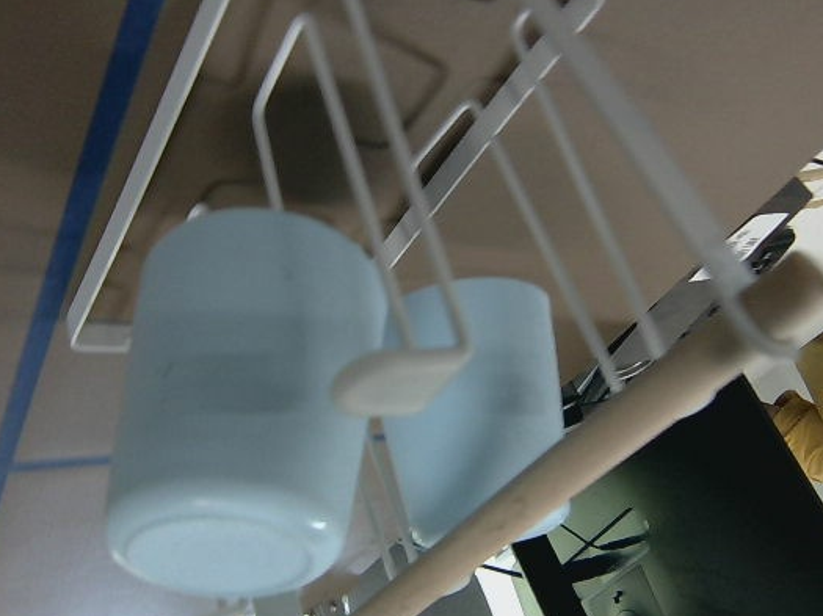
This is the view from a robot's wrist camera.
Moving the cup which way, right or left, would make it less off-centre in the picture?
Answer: right
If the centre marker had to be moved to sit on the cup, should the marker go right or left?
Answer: left
